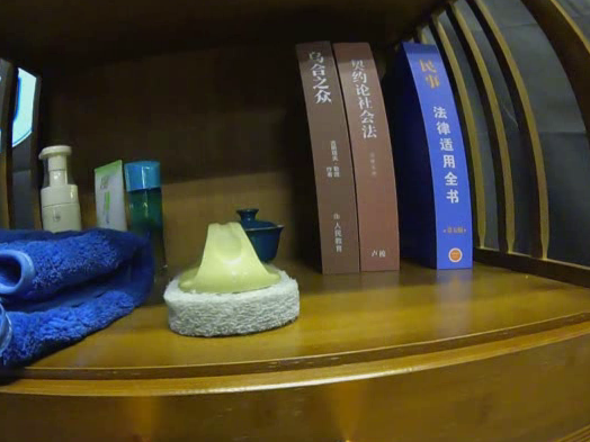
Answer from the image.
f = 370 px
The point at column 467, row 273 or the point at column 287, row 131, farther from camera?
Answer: Farther: the point at column 287, row 131
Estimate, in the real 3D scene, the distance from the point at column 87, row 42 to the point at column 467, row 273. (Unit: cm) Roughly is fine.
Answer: Just about 54 centimetres.
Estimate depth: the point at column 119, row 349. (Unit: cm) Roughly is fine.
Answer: Somewhere near 15 centimetres.
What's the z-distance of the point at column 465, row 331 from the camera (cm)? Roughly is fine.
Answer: 15 centimetres from the camera.
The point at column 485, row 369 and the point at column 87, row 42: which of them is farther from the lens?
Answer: The point at column 87, row 42 lies farther out.
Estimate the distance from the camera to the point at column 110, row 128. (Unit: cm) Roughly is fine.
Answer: Estimated at 46 centimetres.
